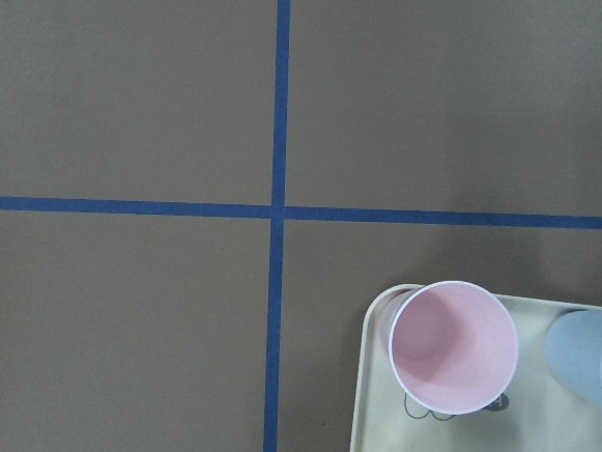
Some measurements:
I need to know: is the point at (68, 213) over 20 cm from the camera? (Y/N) Y
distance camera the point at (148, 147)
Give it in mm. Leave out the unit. 366
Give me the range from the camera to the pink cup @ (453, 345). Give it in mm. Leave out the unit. 350
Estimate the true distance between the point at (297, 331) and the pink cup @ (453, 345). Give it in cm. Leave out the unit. 11.4
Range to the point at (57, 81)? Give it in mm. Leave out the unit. 367
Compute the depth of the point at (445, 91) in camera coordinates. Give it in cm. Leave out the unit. 38.0
